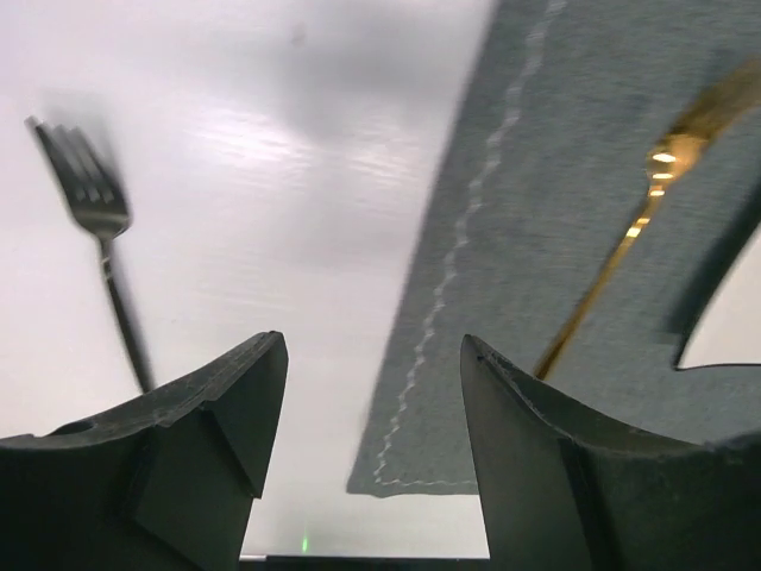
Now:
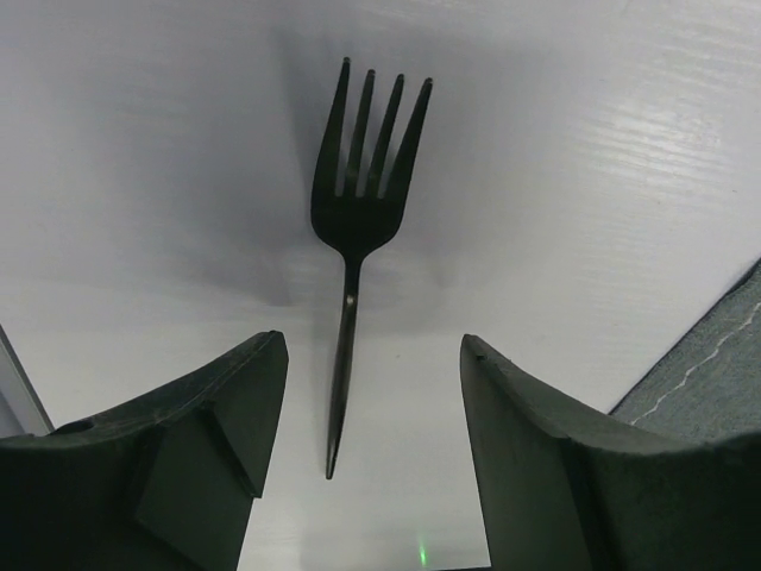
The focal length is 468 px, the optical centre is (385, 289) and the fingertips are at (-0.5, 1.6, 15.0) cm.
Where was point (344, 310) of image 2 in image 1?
[105, 276]
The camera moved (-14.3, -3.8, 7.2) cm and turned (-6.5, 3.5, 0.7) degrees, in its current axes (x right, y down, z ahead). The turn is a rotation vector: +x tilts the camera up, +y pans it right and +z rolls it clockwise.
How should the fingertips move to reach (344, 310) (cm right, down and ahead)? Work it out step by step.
Same point in image 1: (105, 276)
Lens distortion: small
Corrected for the turn = (105, 276) rotated by (6.5, -3.5, -0.7) degrees = (61, 225)
Parallax in x = 61 - 344 = -283 px
Pixels from centre = 61 - 385 = -324 px
Depth = (focal length * move right - pixels from centre * move ahead) / parallax = (468 * (-14.3) - (-324) * 7.2) / (-283) = (-6692.4 - (-2332.8)) / (-283) = -4359.6 / (-283) = 15.4 cm
Right of the camera = (x - centre x) * depth / focal length = (344 - 385) * 15.4 / 468 = -1.3 cm
Down from the camera = (y - centre y) * depth / focal length = (310 - 289) * 15.4 / 468 = 0.7 cm
From the fingertips = (right, down, depth) - fingertips = (-1.3, 0.7, 15.4) - (-0.5, 1.6, 15.0) = (-0.8, -0.9, 0.4) cm
Would the fingertips close on that exact spot? maybe
